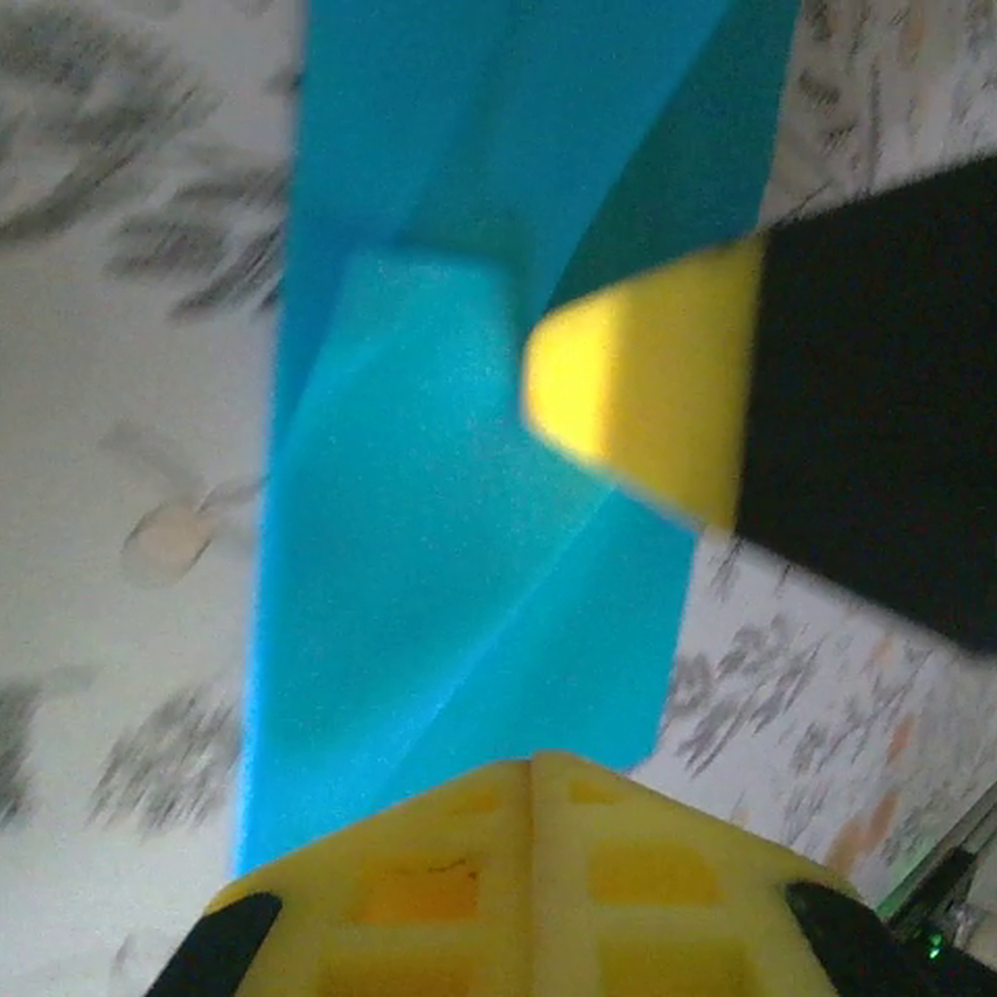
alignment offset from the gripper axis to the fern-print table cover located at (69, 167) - Left by 4.3cm, then up by 6.7cm.
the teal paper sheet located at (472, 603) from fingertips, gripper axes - Left by 0.9cm, then up by 0.3cm, then forward by 3.7cm.
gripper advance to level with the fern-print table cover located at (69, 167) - 1.0cm.
